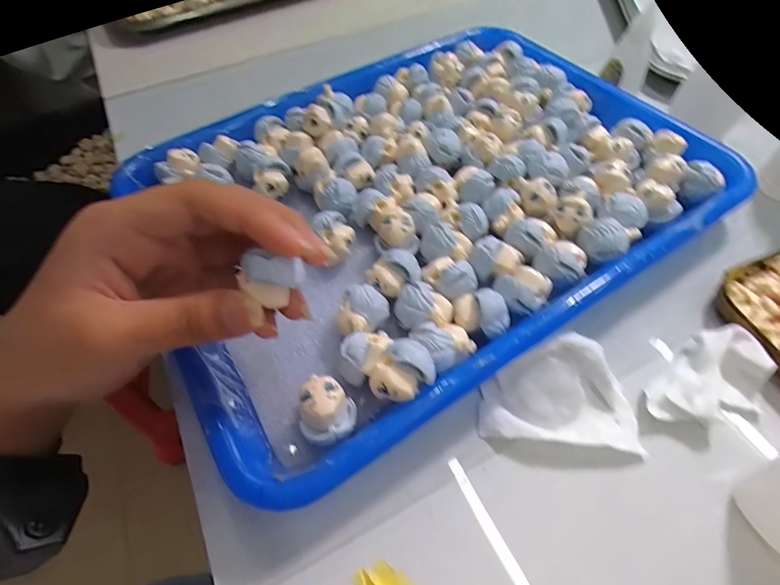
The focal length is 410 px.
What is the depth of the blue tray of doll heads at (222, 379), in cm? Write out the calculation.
Edge pixels: (188, 392), (753, 169)
Real span ~ 38.3 cm
Span in pixels = sqrt((753 - 188)**2 + (392 - 169)**2) = 607 px
Distance = focal length * real span / span in pixels = 410 * 38.3 / 607 = 25.9 cm
